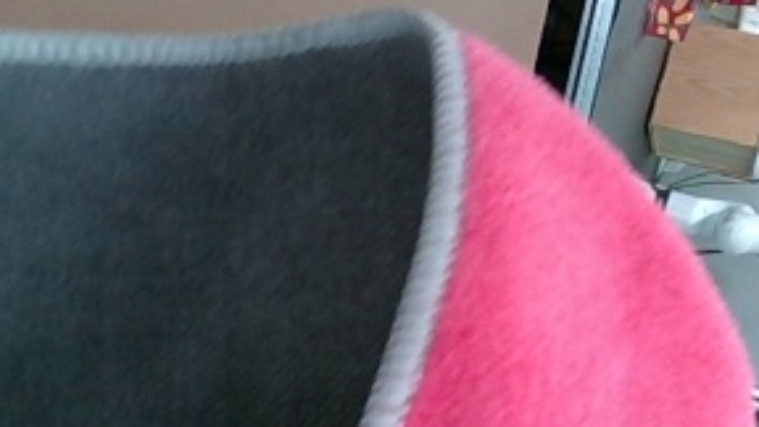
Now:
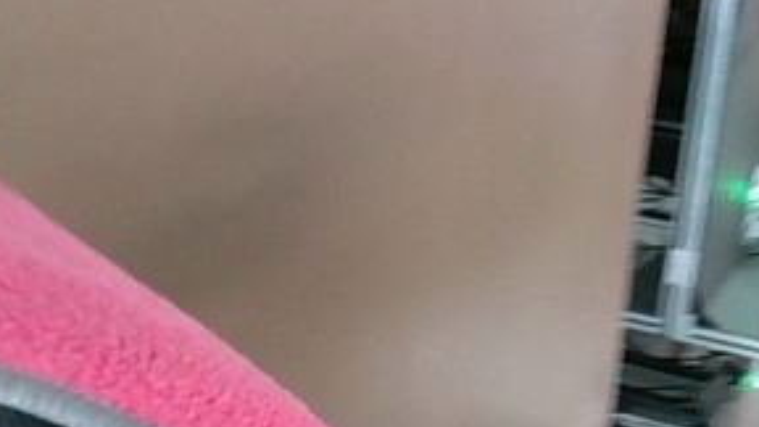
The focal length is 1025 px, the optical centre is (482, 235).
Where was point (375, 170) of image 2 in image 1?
hidden
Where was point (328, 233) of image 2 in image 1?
hidden
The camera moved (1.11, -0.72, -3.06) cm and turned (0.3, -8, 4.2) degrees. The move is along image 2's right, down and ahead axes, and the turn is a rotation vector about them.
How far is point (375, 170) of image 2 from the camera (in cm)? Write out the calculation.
Match in image 1: hidden, so can't triangulate
Estimated depth ≈ 76.2 cm
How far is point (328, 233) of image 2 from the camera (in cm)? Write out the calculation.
Match in image 1: hidden, so can't triangulate
Estimated depth ≈ 71.9 cm
